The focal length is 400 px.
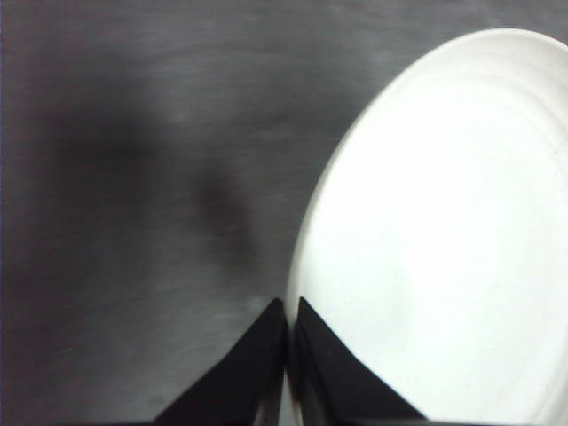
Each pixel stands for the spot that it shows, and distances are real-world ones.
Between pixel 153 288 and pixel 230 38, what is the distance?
0.220m

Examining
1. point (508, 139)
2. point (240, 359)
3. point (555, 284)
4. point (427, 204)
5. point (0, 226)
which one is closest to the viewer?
point (240, 359)

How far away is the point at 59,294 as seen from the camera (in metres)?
0.248

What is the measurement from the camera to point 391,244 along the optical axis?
0.451ft

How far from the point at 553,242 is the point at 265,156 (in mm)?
207

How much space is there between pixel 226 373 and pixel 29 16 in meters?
0.324

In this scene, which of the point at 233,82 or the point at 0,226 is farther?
the point at 233,82

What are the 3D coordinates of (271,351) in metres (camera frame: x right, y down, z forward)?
(-0.004, 0.031, 0.091)

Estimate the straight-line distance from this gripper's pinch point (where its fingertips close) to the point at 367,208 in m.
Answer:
0.040

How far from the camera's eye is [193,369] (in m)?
0.264

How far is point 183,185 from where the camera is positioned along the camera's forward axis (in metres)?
0.297

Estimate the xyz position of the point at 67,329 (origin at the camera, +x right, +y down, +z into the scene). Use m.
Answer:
(-0.135, 0.070, 0.244)

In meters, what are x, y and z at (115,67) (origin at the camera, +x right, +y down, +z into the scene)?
(-0.131, -0.109, 0.304)

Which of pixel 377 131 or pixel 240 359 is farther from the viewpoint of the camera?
pixel 377 131

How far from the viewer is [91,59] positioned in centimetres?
29.9

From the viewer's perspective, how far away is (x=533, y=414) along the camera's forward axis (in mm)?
188

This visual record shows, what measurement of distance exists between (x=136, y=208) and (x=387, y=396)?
244 mm

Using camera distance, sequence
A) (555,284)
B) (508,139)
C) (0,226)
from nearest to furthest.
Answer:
(508,139) < (555,284) < (0,226)

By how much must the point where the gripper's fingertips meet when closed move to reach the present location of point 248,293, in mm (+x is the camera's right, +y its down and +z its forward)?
(-32, 28, 168)

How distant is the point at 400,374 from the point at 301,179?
0.710 ft

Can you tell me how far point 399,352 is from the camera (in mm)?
139

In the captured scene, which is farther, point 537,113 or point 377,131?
point 537,113

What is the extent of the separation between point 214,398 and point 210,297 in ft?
0.699

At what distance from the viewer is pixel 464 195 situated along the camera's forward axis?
0.159 meters

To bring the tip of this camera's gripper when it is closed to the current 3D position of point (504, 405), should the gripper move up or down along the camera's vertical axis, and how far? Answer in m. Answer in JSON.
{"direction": "down", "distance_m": 0.054}

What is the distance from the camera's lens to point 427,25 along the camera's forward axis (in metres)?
0.454

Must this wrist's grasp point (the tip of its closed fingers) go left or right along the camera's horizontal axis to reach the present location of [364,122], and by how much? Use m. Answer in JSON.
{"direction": "right", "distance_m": 0.019}
